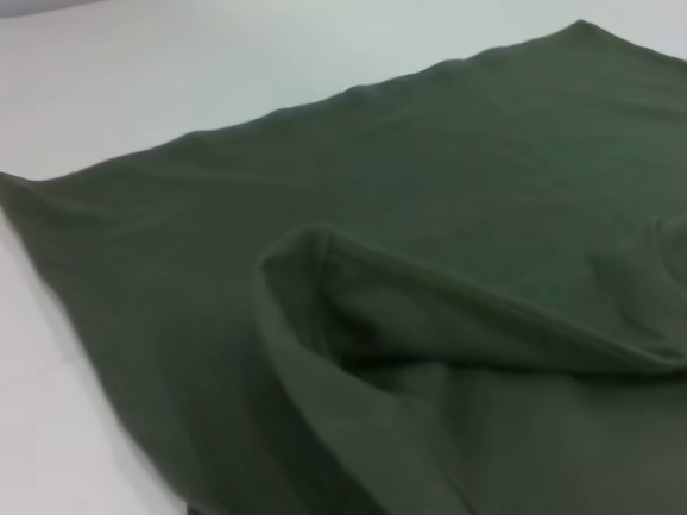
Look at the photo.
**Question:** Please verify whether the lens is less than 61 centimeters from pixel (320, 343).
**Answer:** yes

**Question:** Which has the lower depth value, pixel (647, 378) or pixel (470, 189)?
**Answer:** Should be pixel (647, 378).

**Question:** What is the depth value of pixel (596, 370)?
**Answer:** It's about 30.6 centimeters away.

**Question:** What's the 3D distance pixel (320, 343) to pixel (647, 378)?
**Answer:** Roughly 13.5 centimeters.

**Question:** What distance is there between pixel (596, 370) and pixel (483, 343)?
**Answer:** 4.7 centimeters or so.

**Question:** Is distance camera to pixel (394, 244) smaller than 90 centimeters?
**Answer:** yes

